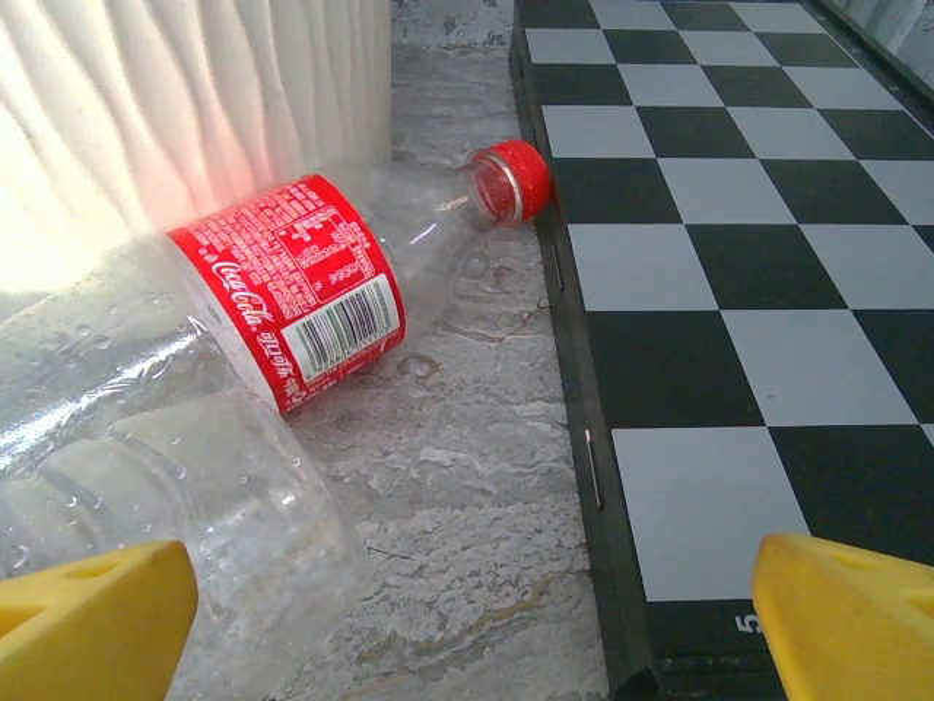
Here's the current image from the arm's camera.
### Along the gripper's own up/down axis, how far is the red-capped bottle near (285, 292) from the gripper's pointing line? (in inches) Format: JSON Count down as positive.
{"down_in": -0.9}

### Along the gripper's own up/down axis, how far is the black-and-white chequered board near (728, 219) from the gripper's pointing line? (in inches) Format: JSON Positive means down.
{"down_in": -1.2}

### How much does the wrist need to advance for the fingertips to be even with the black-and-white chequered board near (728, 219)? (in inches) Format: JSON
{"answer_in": 4.9}

